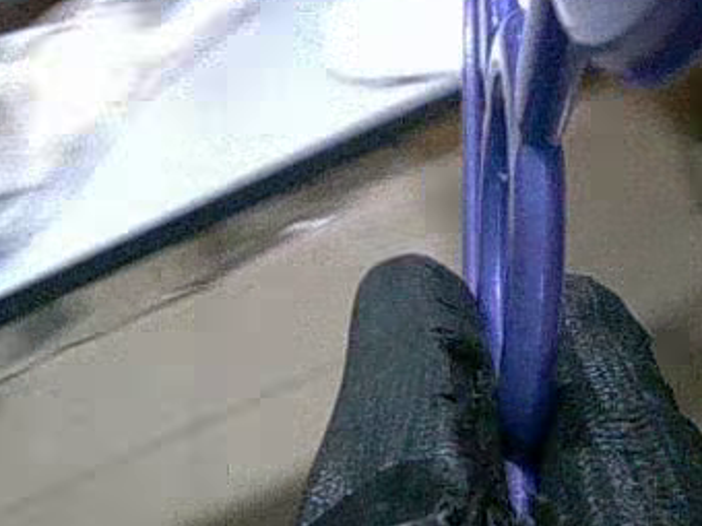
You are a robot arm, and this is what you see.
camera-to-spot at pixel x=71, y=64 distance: 71.3cm
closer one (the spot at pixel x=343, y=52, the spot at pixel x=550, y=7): the spot at pixel x=550, y=7
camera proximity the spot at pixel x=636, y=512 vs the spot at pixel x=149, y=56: the spot at pixel x=636, y=512
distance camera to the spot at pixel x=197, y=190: 47.5cm
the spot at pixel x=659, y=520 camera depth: 5.7cm
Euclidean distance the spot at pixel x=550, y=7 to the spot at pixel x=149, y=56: 74.0cm
